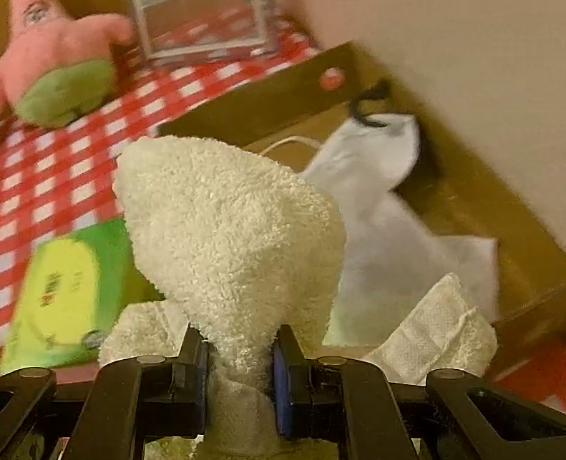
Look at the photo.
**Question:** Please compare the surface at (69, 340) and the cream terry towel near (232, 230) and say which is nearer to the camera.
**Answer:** cream terry towel near (232, 230)

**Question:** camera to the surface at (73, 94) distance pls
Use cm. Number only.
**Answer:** 67.7

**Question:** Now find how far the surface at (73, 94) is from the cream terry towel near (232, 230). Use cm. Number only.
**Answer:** 62.5

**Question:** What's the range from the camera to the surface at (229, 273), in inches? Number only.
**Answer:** 5.4

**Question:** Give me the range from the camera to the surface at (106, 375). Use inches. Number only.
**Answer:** 3.6

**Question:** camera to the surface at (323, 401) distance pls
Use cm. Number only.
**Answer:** 9.9

